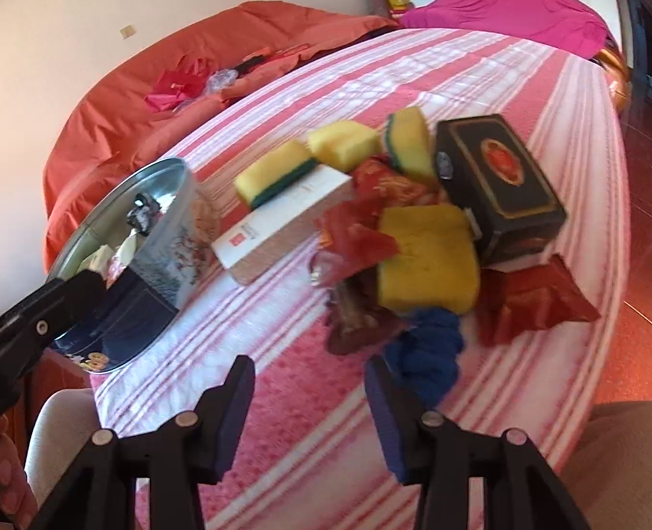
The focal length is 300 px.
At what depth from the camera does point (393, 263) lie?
0.16 m

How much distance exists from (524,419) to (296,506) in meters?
0.13

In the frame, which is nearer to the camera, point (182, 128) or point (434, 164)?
point (434, 164)

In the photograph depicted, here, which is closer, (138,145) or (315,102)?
(315,102)

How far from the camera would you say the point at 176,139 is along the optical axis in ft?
3.11

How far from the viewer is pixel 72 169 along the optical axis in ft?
3.35

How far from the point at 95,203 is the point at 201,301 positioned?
95.2 cm

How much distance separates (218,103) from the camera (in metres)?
0.99

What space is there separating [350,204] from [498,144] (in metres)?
0.11

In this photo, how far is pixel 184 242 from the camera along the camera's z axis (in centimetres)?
22.4

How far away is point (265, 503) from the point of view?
11.8 centimetres

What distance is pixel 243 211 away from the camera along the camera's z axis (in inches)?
11.49

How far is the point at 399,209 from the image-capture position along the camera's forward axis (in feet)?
0.60

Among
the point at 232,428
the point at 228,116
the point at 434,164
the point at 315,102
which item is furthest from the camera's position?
the point at 228,116

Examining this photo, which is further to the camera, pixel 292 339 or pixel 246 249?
pixel 246 249

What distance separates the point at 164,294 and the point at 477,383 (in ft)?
0.75

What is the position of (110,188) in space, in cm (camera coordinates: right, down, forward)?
(-76.4, -29.5, 82.4)

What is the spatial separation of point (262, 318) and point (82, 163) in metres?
1.56

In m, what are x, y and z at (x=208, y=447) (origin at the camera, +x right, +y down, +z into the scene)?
(-0.030, 0.047, 0.061)

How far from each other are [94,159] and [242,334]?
4.978 ft

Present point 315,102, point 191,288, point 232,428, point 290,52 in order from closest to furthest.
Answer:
point 232,428 → point 191,288 → point 315,102 → point 290,52

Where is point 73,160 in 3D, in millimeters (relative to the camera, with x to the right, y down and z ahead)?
(-1273, -579, 1021)

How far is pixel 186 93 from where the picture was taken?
1.12 metres
